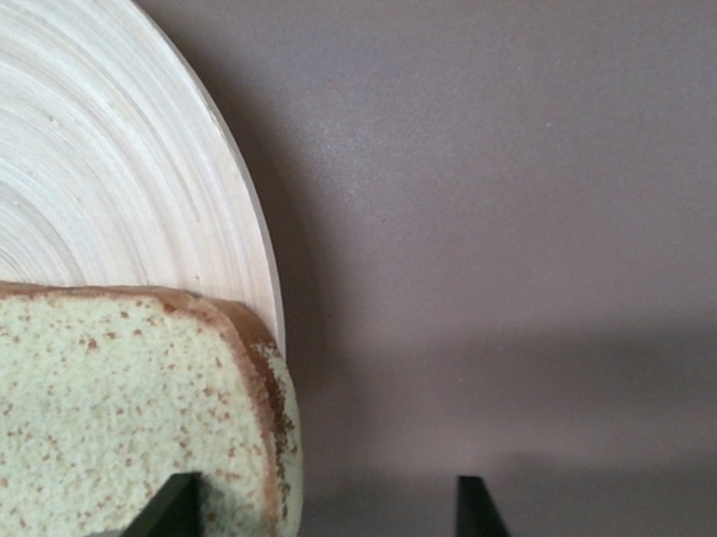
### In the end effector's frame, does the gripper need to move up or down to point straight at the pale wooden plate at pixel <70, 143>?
up

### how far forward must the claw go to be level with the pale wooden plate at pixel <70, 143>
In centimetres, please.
3.2 cm

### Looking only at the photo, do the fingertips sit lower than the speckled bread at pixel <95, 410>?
yes

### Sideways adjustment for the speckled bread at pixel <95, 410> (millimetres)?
76 mm to the left

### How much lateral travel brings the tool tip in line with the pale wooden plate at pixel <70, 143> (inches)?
3.7 in to the left

